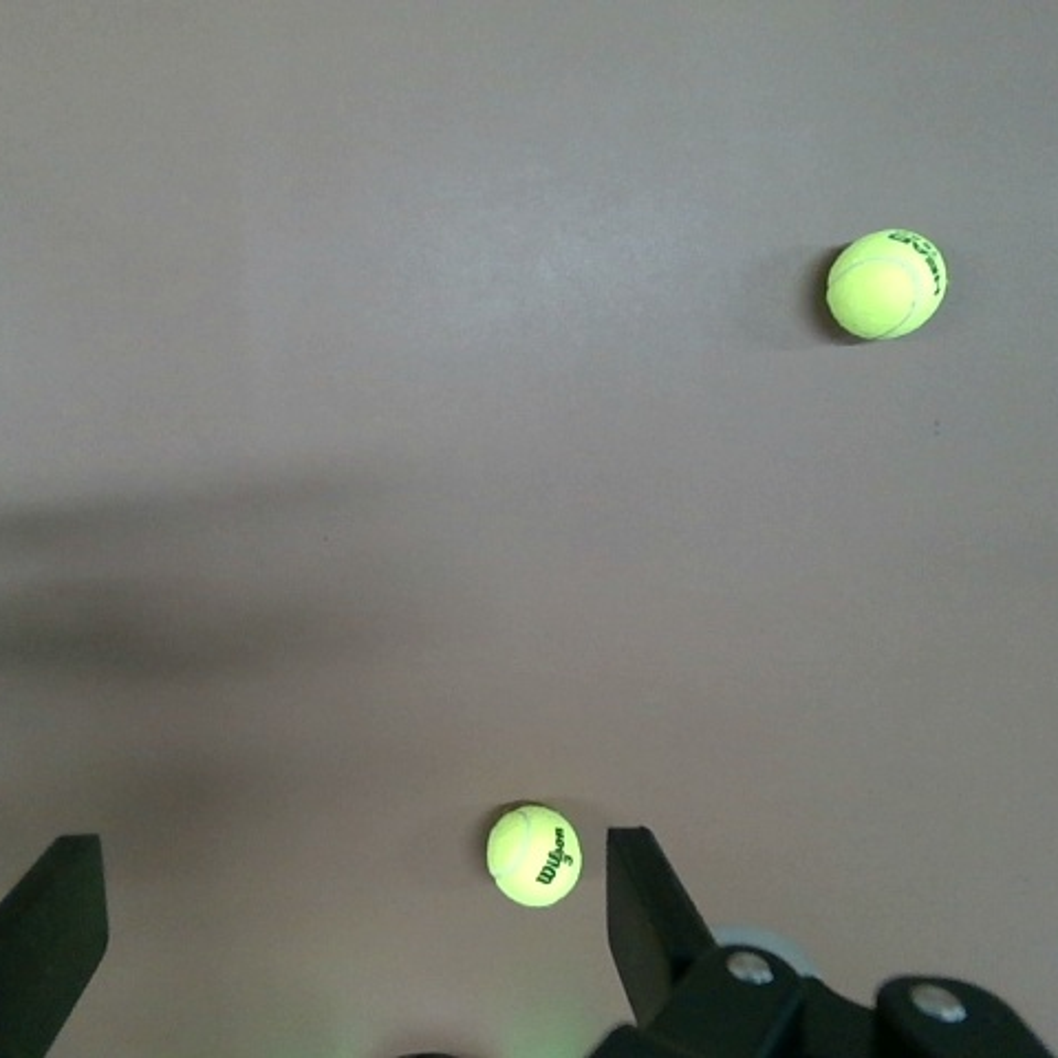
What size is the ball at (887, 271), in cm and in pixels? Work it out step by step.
Physical size ~ 6.5 cm
Edges: (887, 230), (887, 338)
Size in pixels = 338 - 230 = 108 px
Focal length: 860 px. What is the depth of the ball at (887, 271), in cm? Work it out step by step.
Depth = focal length * physical size / size in pixels = 860 * 6.5 / 108 = 51.8 cm
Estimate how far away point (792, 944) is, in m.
0.68
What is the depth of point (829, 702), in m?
0.63
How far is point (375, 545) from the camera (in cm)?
60.2
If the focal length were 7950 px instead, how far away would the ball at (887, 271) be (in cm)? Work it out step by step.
Depth = focal length * physical size / size in pixels = 7950 * 6.5 / 108 = 478.5 cm
